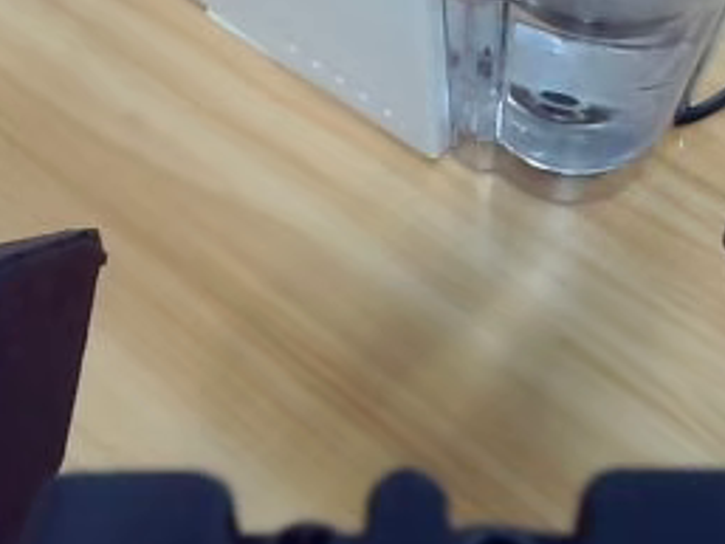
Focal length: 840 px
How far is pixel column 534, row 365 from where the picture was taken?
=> 0.30 m
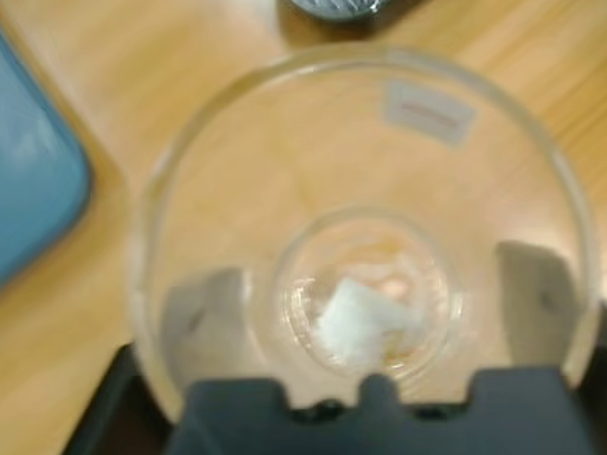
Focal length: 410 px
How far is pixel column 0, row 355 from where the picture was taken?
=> 0.23 m
